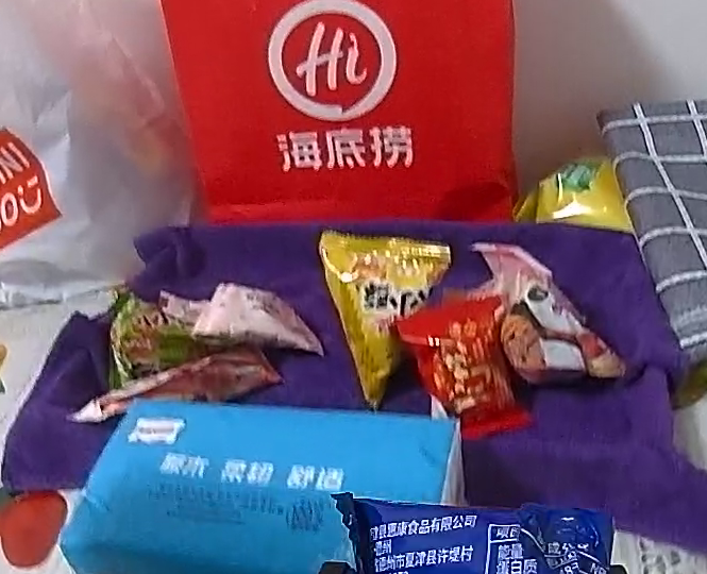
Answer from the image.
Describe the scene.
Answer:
Several small, colourful snack packets lie on a purple cloth, with a light blue pack and a dark blue wrapper in front. A large red bag with a white logo stands behind them, next to a whitish plastic bag on the left. On the right there is a grey item with white grid lines and a shiny yellow packet.
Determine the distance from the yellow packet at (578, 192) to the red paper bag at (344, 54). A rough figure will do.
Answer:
19 cm.
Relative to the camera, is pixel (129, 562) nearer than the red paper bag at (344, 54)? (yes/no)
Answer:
Yes.
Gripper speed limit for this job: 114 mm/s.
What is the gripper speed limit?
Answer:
The gripper speed limit is 114 mm/s.
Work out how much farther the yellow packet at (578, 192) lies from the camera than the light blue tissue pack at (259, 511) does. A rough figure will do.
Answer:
21 cm.
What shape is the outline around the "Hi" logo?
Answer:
A round ring
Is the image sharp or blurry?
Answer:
Blurry
